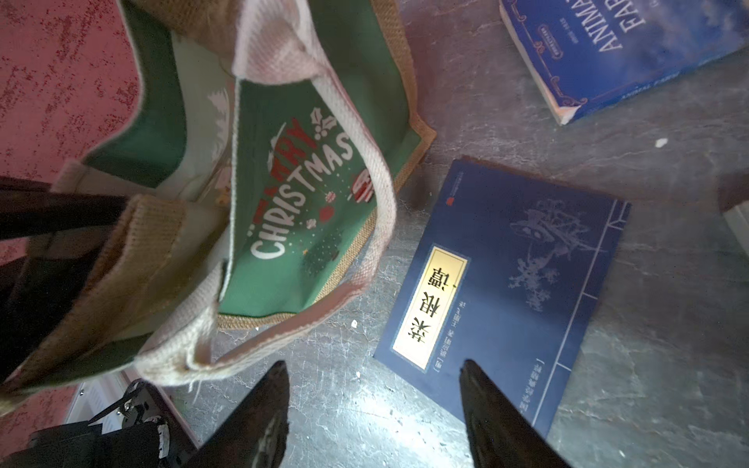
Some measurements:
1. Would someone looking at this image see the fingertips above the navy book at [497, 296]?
No.
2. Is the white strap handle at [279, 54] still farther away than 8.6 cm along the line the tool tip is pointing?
no
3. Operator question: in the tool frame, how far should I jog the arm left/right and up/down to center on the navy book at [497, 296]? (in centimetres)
The alignment correction needed for the navy book at [497, 296] in the gripper's frame is 10.3 cm to the right and 5.3 cm down.
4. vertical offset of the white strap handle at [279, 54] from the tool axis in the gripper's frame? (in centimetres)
Move 9.8 cm up.
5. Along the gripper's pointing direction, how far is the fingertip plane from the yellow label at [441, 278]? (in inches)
5.3 in ahead.
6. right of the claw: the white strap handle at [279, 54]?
no
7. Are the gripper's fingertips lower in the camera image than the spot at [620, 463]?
No.
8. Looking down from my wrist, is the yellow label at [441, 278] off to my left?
no
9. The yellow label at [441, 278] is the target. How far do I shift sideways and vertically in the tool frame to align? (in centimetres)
You'd move 6.3 cm to the right and 5.6 cm down.
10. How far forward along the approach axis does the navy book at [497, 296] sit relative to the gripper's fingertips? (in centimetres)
About 10.8 cm along the axis.
